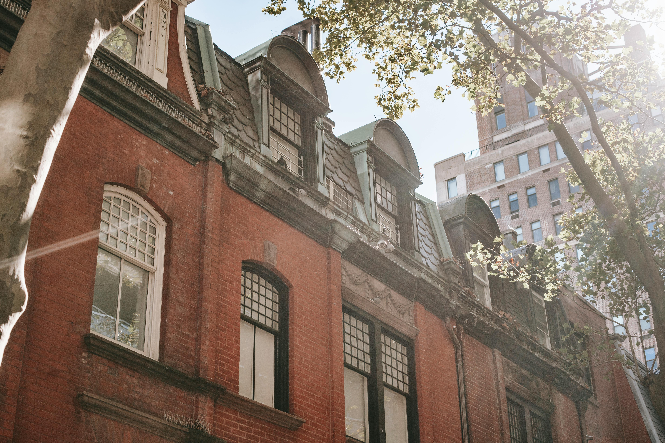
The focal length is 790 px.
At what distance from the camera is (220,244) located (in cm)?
1283

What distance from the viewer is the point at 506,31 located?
5197cm

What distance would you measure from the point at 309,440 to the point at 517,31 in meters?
7.70

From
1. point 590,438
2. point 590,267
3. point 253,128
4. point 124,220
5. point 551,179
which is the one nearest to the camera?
point 124,220

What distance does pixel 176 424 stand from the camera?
10.6 metres

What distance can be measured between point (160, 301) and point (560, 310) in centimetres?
1805

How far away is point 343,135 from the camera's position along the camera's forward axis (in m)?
19.3

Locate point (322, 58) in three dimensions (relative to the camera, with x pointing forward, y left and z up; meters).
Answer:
(15.38, 0.19, 3.16)

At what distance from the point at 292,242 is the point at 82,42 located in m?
8.66

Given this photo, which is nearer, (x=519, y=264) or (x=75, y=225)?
(x=75, y=225)

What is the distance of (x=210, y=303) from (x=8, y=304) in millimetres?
6588

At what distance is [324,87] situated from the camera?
17484 millimetres

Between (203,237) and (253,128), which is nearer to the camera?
(203,237)

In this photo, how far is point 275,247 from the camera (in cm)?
1410

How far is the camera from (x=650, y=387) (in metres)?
14.3

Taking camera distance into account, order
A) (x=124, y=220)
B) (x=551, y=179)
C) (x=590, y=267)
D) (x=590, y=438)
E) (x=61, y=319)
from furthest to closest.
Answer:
(x=551, y=179), (x=590, y=438), (x=590, y=267), (x=124, y=220), (x=61, y=319)

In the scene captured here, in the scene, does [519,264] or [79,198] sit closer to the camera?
[79,198]

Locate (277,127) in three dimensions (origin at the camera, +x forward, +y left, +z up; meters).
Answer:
(16.05, 1.11, 1.91)

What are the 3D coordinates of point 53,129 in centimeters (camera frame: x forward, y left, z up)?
(591, 209, 69)

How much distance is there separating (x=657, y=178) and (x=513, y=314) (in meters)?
6.32

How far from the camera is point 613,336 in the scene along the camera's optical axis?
29484 mm

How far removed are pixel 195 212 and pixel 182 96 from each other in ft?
7.01

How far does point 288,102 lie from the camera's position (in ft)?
54.6
